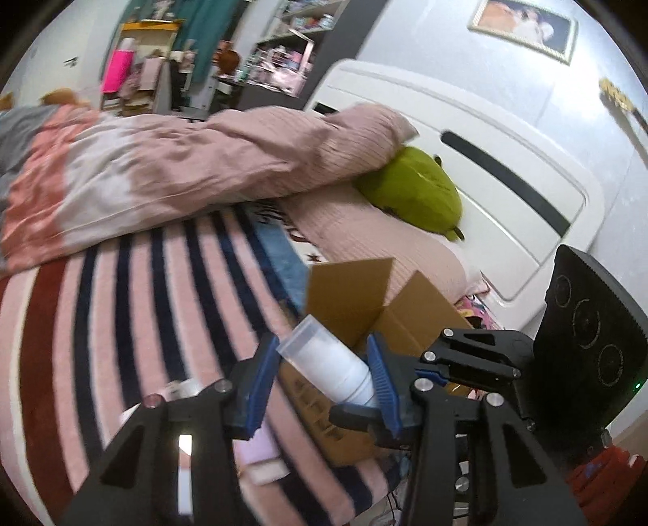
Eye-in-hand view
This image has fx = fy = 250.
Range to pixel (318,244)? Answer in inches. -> 22.1 inches
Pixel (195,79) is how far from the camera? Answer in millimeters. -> 1644 millimeters
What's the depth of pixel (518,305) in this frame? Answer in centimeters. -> 55.6 centimeters
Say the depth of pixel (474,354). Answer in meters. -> 0.130 meters
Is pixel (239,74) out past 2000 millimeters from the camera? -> no
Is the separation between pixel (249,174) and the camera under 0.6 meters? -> yes
